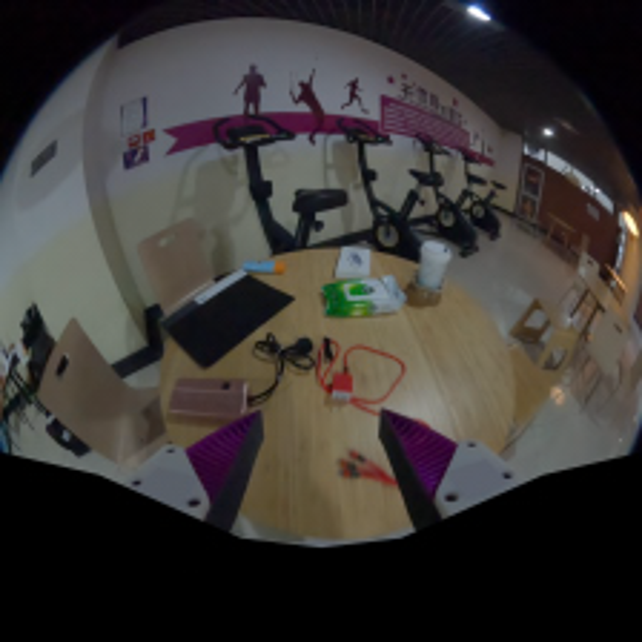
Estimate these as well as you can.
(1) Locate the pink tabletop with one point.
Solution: Not in the image
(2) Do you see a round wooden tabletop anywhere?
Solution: Yes
